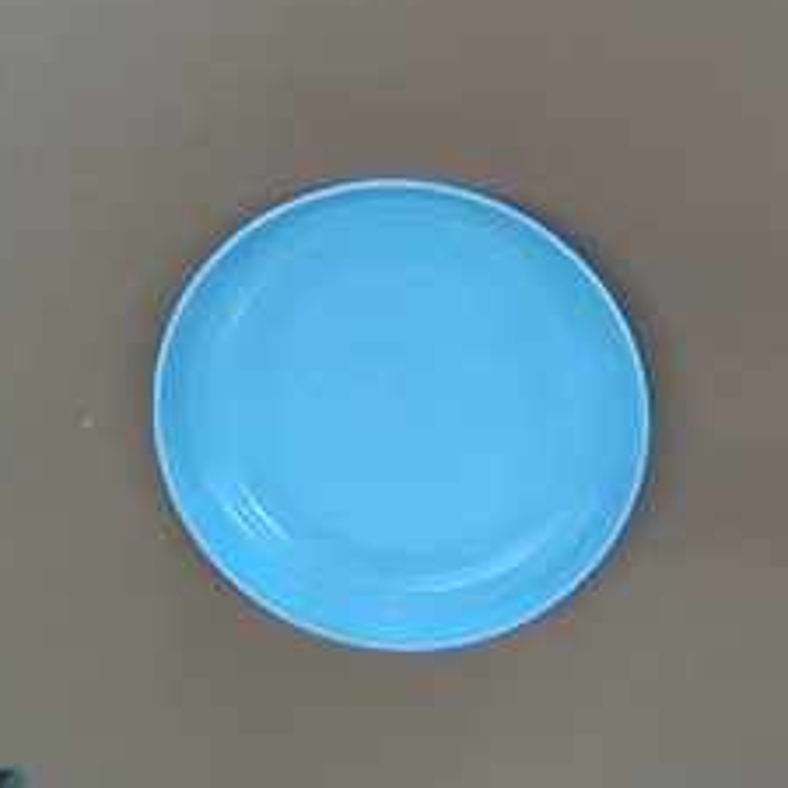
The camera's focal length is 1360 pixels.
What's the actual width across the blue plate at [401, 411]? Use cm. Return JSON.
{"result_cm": 20.2}

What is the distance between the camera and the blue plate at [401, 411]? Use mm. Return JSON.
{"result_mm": 561}

